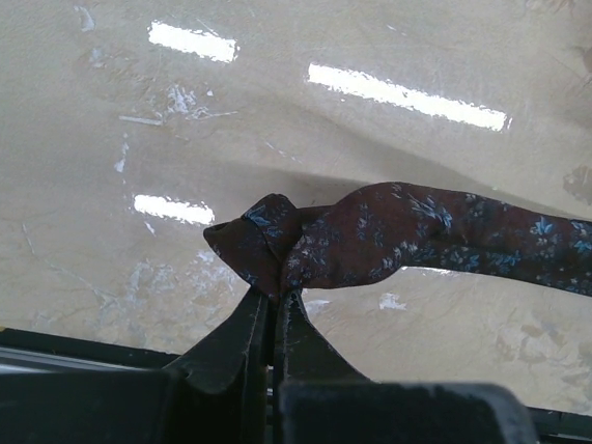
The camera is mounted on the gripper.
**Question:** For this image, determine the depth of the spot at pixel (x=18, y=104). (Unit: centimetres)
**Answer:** Approx. 24.7 cm

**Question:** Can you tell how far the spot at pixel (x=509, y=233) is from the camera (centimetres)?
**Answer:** Approx. 28.5 cm

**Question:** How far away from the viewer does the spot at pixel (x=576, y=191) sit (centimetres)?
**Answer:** Approx. 28.9 cm

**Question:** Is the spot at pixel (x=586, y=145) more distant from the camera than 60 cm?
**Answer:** No

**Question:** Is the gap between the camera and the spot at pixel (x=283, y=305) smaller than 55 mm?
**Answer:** No

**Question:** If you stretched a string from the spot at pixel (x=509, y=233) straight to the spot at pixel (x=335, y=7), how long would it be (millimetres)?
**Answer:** Approx. 193 mm

